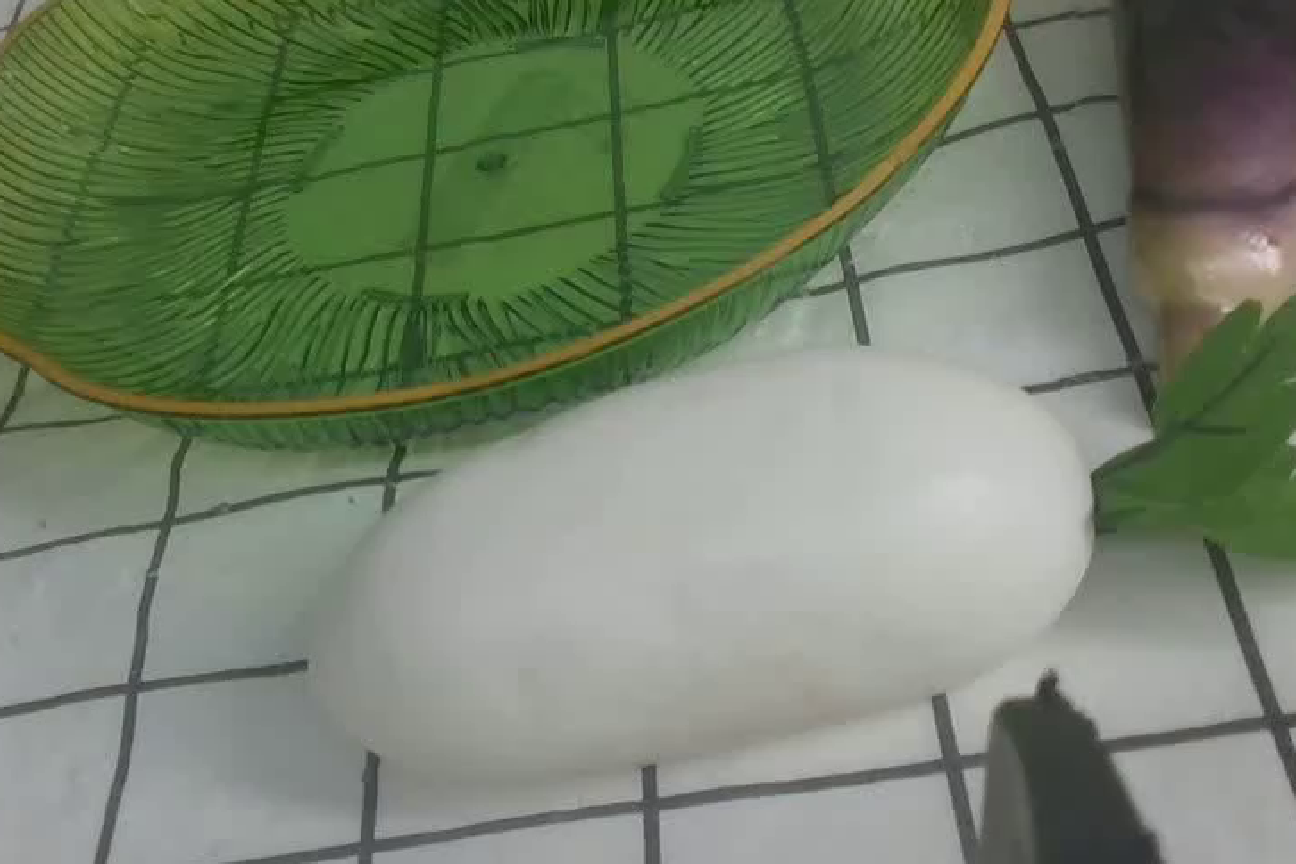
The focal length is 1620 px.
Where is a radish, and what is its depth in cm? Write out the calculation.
Position in the image: (706, 557)
Edges: (833, 350), (915, 701)
Apparent size = sqrt((915 - 833)^2 + (701 - 350)^2) = 360 px
Real size ≈ 5.5 cm
Depth = focal length * real size / apparent size = 1620 * 5.5 / 360 = 24.8 cm
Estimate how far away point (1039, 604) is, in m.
0.239
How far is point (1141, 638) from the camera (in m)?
0.256
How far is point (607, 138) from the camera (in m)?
0.390
